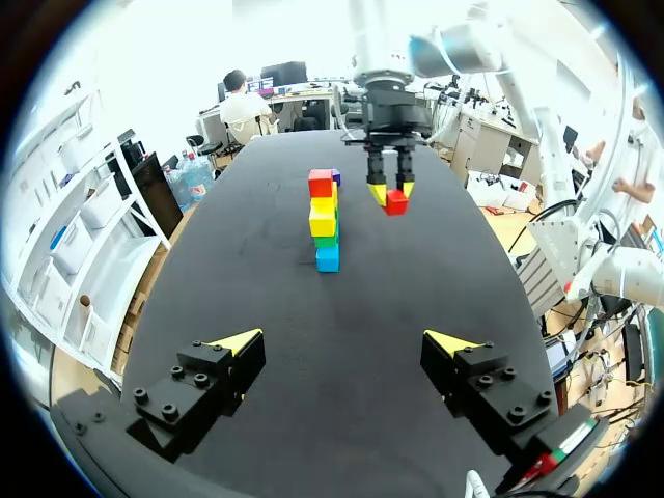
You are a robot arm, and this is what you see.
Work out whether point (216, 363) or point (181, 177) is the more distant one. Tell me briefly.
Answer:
Comparing point (181, 177) and point (216, 363), the more distant object is point (181, 177).
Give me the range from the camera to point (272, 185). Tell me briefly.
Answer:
In this image, the depth of point (272, 185) is roughly 497 mm.
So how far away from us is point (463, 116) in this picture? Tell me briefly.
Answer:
Point (463, 116) is at a depth of 1603 mm.
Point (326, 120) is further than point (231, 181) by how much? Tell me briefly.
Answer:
In this image, point (326, 120) is behind point (231, 181) by roughly 1676 mm.
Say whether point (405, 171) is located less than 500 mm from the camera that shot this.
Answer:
yep
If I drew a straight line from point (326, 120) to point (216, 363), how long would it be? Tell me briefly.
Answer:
A straight line from point (326, 120) to point (216, 363) would be 2669 mm long.
